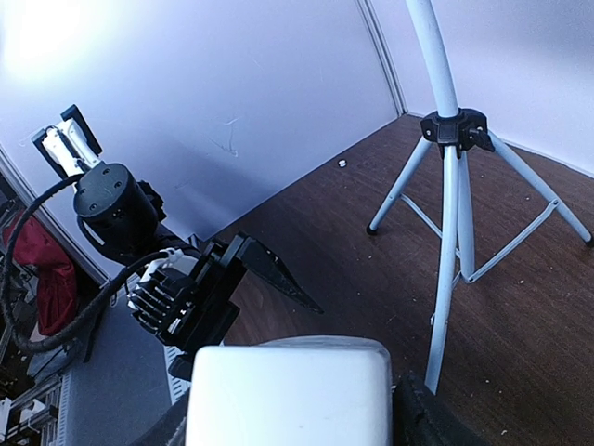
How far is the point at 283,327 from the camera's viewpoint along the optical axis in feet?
1.587

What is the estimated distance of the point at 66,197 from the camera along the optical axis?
629mm

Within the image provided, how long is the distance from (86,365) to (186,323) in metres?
0.635

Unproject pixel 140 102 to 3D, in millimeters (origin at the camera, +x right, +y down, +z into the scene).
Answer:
(-376, -277, 636)

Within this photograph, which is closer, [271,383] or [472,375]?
[271,383]

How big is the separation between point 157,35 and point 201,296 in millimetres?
652

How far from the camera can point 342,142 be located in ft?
2.944

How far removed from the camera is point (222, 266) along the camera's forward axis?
0.233 m

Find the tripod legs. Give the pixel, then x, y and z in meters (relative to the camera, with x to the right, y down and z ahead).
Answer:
(455, 186), at (0.127, -0.029, 0.238)

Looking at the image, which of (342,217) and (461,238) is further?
(342,217)

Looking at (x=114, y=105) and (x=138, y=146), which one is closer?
(x=114, y=105)

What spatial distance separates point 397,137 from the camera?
0.782 metres

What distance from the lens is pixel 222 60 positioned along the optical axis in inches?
26.48

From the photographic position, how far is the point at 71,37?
491 mm

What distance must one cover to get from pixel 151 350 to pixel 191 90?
58.8 cm

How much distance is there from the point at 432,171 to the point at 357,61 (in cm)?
41.0

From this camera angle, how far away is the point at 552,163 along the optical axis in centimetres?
47.9

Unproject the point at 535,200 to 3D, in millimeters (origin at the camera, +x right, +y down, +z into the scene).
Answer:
(405, -36, 443)
